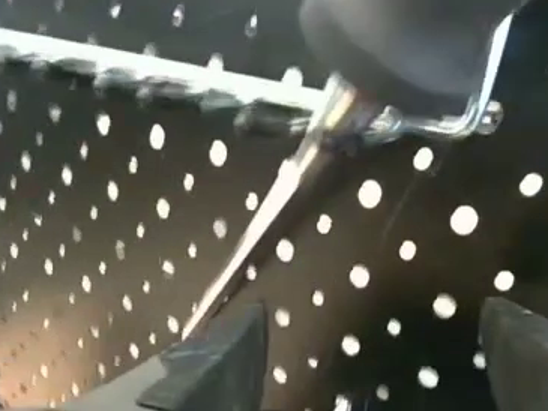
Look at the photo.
Range to point (54, 161) in centimeters? Answer in JSON.
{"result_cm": 19.9}

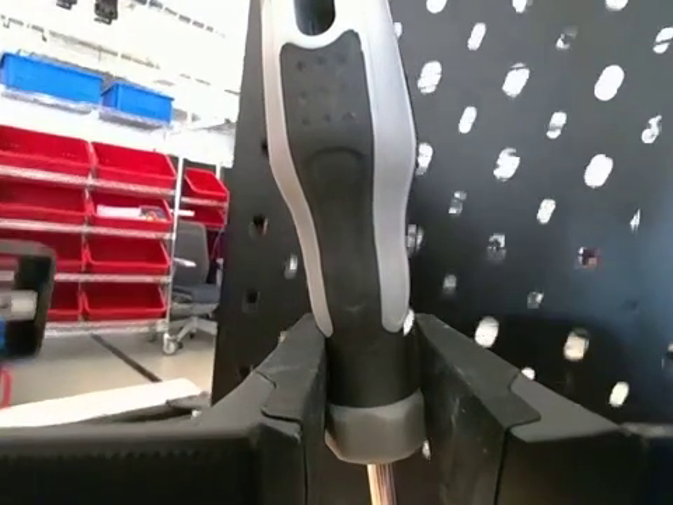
Range to point (476, 470) in centimeters? Answer in JSON.
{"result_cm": 6.7}

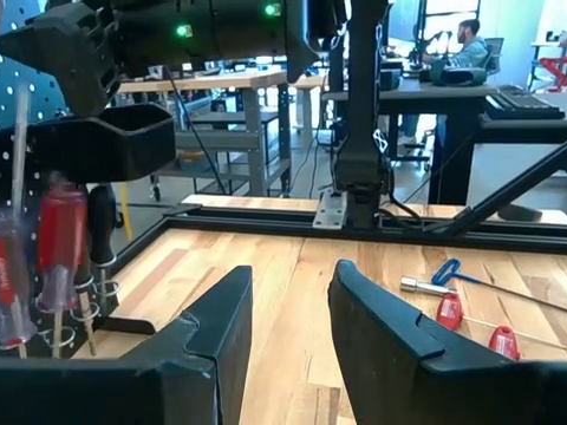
Range to point (56, 93) in centimeters? Answer in JSON.
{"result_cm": 36.4}

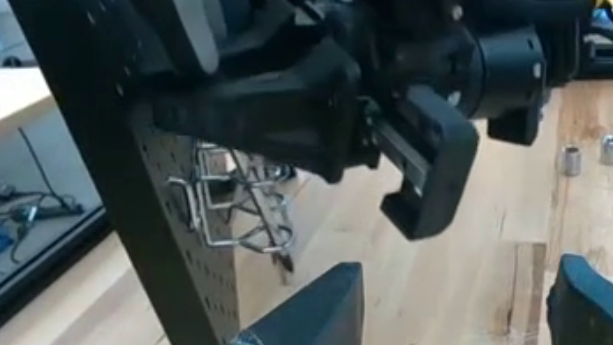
Range to point (166, 132) in centimeters? Answer in JSON.
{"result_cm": 24.6}

